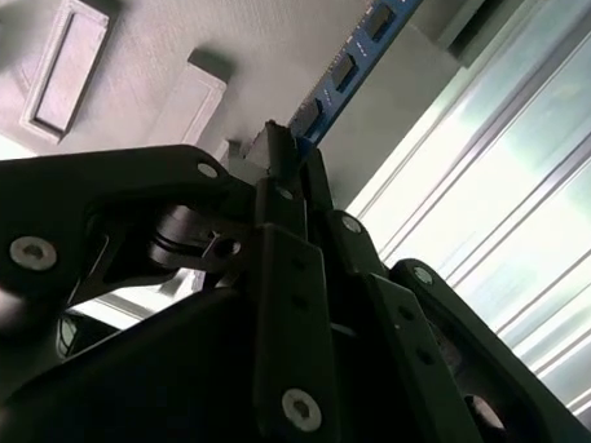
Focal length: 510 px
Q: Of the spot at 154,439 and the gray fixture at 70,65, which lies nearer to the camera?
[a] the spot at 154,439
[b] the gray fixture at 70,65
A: a
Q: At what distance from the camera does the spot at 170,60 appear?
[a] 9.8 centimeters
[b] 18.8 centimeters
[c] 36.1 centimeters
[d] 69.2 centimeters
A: b
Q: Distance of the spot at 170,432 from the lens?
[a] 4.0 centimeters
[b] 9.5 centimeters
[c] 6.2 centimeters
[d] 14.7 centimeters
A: c
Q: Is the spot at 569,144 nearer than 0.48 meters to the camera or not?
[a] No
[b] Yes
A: b
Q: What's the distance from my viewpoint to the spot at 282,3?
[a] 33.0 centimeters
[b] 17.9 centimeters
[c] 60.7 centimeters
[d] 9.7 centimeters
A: b
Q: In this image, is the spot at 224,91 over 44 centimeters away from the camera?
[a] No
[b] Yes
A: a
